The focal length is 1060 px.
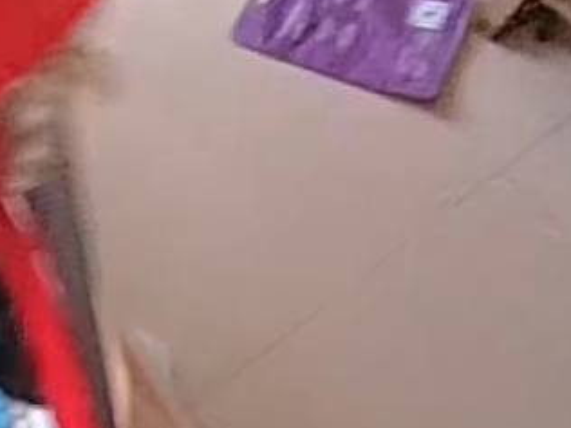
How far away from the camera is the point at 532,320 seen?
158.6cm

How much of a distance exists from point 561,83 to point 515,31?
114 mm

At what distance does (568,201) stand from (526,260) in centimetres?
11.0

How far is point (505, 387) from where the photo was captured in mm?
1633

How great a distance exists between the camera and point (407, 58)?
4.969 ft

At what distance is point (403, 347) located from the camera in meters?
1.688

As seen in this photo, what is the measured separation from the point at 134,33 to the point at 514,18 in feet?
2.236

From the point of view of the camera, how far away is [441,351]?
1670 millimetres

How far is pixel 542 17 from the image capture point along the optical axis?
150.0 centimetres

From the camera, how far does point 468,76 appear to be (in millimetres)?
1548

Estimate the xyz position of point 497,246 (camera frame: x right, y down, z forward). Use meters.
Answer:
(0.302, 0.047, 1.589)

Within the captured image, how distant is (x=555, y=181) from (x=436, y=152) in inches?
6.95

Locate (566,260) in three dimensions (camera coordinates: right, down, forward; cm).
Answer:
(38.5, 6.5, 154.3)

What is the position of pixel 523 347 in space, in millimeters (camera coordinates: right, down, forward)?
(339, 194, 1602)

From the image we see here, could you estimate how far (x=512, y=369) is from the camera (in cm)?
161.6

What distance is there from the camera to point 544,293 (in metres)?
1.570
